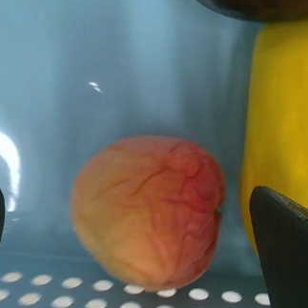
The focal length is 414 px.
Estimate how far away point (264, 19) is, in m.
0.16
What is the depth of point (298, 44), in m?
0.15
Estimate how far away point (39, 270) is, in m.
0.20
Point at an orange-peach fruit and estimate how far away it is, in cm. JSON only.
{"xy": [150, 209], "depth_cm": 15.3}
